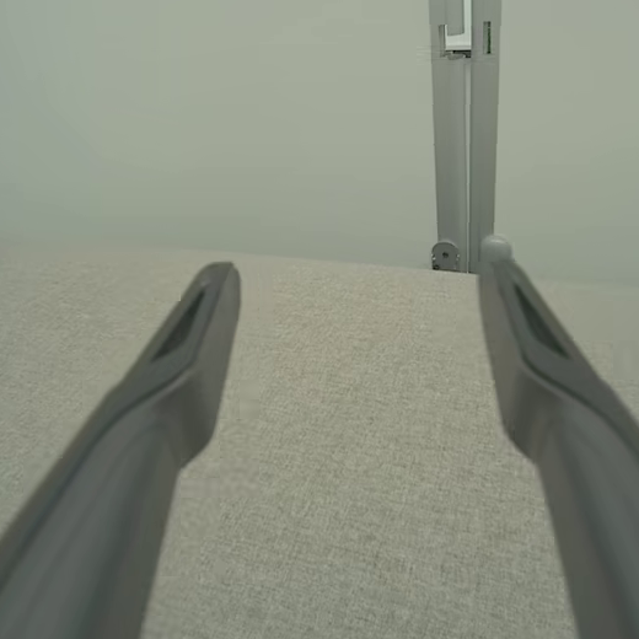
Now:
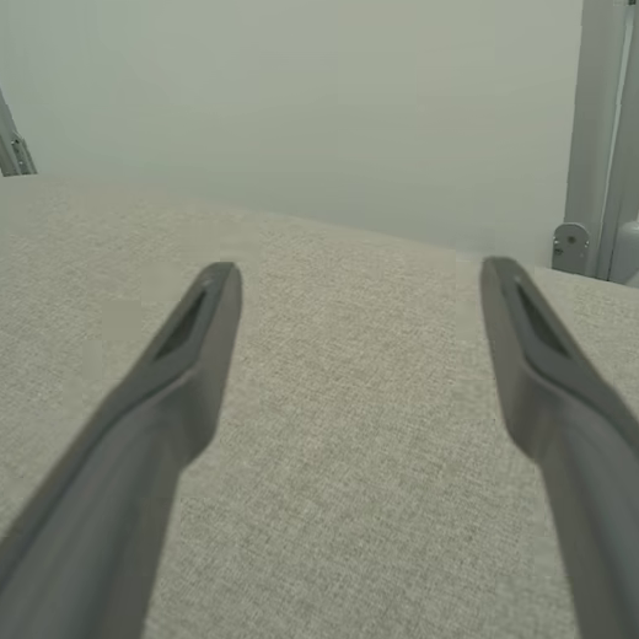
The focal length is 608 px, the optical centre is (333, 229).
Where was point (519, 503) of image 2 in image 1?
[402, 401]
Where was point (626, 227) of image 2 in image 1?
[486, 241]
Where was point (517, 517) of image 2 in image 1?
[402, 408]
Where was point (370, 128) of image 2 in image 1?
[271, 176]
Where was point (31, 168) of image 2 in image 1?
out of view
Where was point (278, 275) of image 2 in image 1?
hidden
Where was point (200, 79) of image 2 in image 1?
[114, 143]
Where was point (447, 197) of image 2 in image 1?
[342, 230]
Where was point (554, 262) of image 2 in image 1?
[433, 276]
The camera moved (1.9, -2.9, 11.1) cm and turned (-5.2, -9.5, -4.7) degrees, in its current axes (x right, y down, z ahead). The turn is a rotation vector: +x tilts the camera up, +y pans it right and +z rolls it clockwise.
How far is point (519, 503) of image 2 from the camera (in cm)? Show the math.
Same point in image 1: (402, 401)
Lens distortion: small
Without the rotation = (402, 401) rotated by (5.2, 9.5, 4.7) degrees = (492, 356)
Parallax in y = 356 - 503 = -147 px
Pixels from centre = 356 - 229 = 127 px
Depth = (focal length * move down - pixels from centre * move ahead) / parallax = (608 * (-2.9) - 127 * 11.1) / (-147) = (-1763.2 - 1409.7) / (-147) = -3172.9 / (-147) = 21.6 cm
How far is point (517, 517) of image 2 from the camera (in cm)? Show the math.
Same point in image 1: (402, 408)
Lens distortion: small
Without the rotation = (402, 408) rotated by (5.2, 9.5, 4.7) degrees = (491, 363)
Parallax in y = 363 - 517 = -154 px
Pixels from centre = 363 - 229 = 134 px
Depth = (focal length * move down - pixels from centre * move ahead) / parallax = (608 * (-2.9) - 134 * 11.1) / (-154) = (-1763.2 - 1487.4) / (-154) = -3250.6 / (-154) = 21.1 cm
